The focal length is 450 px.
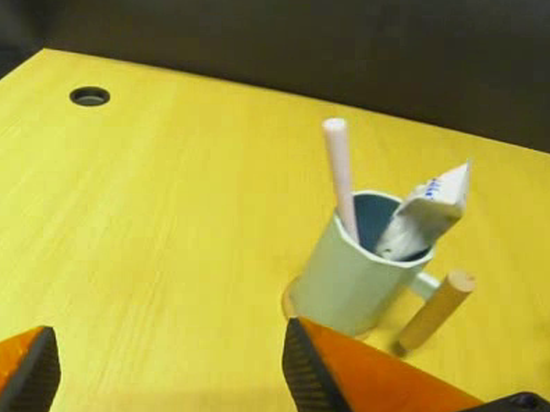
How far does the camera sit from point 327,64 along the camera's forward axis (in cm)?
63.1

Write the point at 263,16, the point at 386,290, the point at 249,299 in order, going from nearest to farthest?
1. the point at 386,290
2. the point at 249,299
3. the point at 263,16

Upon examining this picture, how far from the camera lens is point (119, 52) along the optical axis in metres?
0.602

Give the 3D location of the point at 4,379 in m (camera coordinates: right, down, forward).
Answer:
(-0.070, 0.058, 0.098)

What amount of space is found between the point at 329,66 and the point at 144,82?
10.90 inches

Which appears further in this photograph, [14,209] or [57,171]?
[57,171]

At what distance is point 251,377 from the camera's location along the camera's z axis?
0.953ft

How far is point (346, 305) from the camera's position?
0.297 m

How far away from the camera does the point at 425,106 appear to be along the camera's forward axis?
679 millimetres

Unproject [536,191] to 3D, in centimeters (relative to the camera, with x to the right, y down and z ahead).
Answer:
(43.0, -1.1, 63.7)

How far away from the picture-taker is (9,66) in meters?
0.566

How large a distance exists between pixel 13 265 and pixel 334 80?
0.531 m

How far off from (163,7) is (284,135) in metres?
0.269

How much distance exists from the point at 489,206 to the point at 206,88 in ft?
1.475

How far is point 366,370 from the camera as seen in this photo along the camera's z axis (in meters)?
0.125

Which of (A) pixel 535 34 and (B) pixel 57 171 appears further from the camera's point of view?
(A) pixel 535 34

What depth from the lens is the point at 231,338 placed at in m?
0.312

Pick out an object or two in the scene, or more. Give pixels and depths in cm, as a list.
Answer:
- cup [351,277]: 27.9 cm
